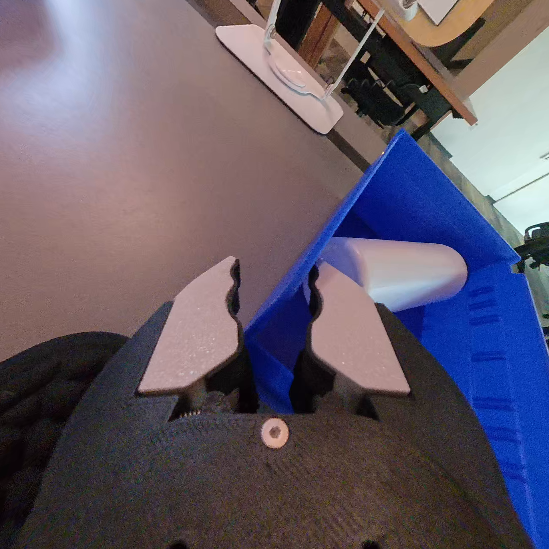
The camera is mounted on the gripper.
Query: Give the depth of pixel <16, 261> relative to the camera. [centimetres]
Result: 13.1 cm
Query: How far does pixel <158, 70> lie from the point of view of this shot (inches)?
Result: 10.0 in
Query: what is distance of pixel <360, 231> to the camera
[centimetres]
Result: 31.9 cm
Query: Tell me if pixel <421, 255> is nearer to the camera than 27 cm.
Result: Yep
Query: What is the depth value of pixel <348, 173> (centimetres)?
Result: 37.4 cm
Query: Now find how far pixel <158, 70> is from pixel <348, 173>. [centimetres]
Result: 28.3 cm
